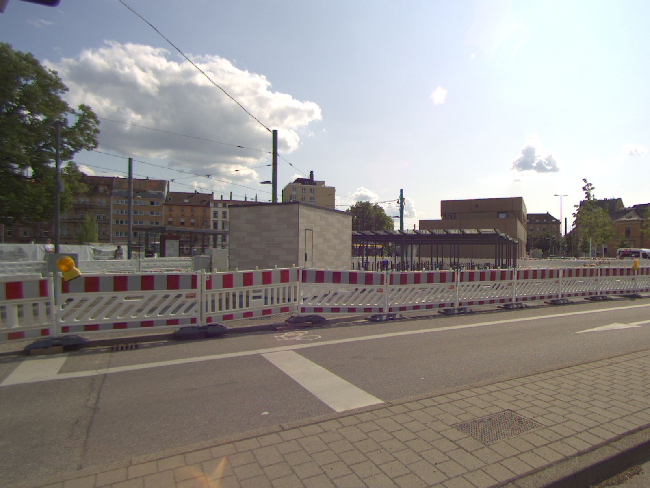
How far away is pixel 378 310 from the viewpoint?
9323 mm

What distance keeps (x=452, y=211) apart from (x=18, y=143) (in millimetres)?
45132

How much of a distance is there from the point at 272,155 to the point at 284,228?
27.3 feet

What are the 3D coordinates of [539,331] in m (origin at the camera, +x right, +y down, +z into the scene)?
(3.98, 1.56, 7.13)

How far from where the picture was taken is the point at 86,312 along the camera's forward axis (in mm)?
10482

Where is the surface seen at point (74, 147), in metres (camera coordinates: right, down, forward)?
(-27.76, -10.36, 46.81)

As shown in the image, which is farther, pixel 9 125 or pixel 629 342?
pixel 9 125

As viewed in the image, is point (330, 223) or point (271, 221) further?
point (330, 223)

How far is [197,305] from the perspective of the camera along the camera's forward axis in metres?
11.8

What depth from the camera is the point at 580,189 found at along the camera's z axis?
23.4m

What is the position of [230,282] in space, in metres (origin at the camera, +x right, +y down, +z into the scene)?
(-1.80, 0.70, 7.81)

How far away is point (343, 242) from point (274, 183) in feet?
20.7

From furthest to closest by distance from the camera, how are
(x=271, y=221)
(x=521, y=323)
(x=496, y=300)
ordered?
(x=271, y=221) > (x=496, y=300) > (x=521, y=323)

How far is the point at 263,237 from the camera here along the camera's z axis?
1260cm

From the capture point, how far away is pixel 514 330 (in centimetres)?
729

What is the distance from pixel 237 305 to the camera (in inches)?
478

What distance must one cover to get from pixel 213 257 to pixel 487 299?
9.68m

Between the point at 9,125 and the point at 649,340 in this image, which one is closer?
the point at 649,340

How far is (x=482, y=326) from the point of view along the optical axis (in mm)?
7848

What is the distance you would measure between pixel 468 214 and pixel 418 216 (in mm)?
9803

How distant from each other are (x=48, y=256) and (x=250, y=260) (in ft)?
16.9

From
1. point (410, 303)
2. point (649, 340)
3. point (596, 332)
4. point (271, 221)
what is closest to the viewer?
point (649, 340)

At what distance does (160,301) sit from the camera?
1262 centimetres
